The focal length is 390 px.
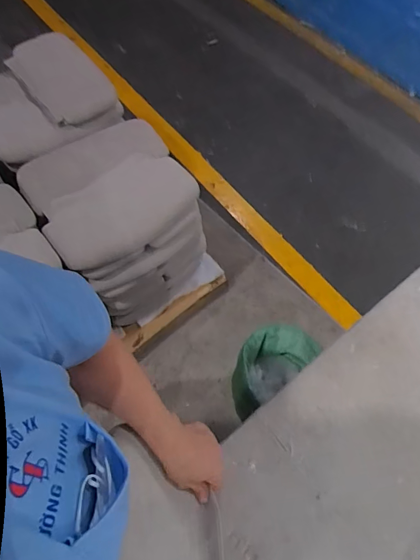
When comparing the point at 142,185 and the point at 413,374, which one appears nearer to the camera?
the point at 413,374

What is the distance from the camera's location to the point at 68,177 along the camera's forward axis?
1219 millimetres

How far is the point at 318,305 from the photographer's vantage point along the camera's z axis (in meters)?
1.650

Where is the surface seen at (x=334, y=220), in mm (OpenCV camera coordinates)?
(592, -284, 1870)

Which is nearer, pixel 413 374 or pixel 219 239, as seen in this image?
pixel 413 374

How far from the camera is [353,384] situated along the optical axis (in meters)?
0.730

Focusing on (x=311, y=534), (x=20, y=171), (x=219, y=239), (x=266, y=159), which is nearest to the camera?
(x=311, y=534)

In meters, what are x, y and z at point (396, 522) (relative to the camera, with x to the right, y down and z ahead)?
(0.291, 0.379, 0.621)

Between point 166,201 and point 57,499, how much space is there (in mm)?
986

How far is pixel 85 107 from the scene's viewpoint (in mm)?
1221

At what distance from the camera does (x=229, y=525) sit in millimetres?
615

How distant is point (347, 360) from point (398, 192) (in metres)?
1.668

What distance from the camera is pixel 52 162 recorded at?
1.210m

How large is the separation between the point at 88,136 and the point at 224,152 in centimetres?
93.5

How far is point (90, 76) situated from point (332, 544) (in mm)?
1335

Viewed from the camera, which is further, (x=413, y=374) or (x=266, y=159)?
(x=266, y=159)

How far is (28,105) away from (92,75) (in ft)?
0.724

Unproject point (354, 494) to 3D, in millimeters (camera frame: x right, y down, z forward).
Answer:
(231, 343, 636)

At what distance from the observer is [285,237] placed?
1896 mm

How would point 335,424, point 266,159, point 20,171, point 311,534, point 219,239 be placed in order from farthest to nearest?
1. point 266,159
2. point 219,239
3. point 20,171
4. point 335,424
5. point 311,534

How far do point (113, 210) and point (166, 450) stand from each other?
0.779 meters

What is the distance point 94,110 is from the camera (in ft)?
4.035

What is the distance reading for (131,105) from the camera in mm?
2112
